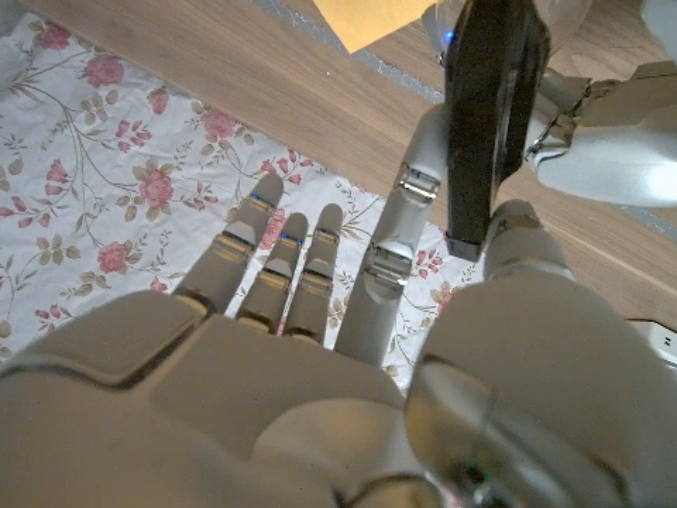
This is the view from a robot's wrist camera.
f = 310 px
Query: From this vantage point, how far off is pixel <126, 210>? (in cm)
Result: The camera sees pixel <126, 210> at a depth of 53.0 centimetres.
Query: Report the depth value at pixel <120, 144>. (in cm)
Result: The range from the camera to pixel <120, 144> is 54.0 centimetres.
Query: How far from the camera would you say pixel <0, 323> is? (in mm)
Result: In camera coordinates, pixel <0, 323> has a depth of 475 millimetres.
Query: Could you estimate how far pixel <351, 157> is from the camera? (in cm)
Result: Relative to the camera, pixel <351, 157> sits at a depth of 53.1 centimetres.
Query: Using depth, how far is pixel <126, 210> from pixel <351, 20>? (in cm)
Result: A string stretched from pixel <126, 210> to pixel <351, 20> would measure 45.8 centimetres.
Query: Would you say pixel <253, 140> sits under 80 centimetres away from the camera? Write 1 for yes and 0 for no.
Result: 1
